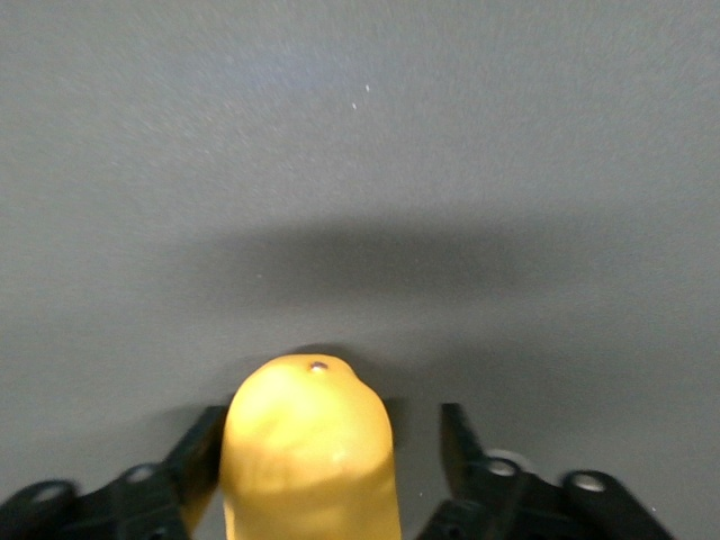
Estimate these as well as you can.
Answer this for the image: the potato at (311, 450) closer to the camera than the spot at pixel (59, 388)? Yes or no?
yes
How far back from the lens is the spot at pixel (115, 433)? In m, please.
0.161 meters
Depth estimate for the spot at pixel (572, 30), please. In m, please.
0.144 meters
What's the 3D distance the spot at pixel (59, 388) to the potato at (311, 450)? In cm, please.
10.2 centimeters
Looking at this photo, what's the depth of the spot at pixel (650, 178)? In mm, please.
155 millimeters
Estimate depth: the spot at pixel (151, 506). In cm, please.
9.2 centimeters
